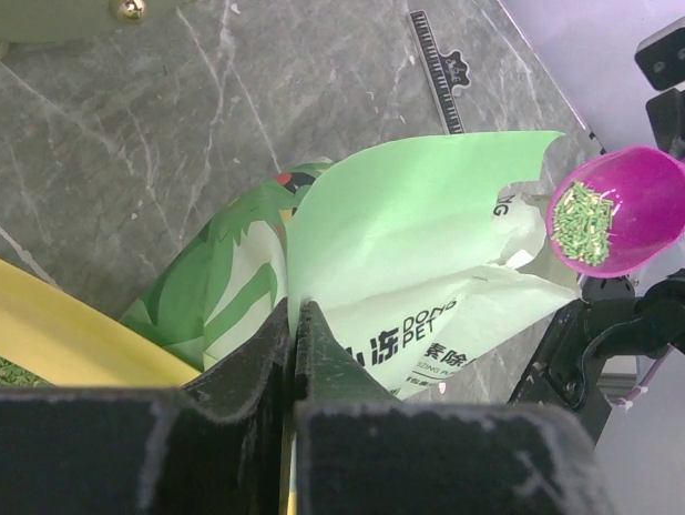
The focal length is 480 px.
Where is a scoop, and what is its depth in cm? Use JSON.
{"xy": [652, 182], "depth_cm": 27.0}
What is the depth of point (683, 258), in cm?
70.6
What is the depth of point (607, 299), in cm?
53.9
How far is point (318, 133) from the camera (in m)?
0.434
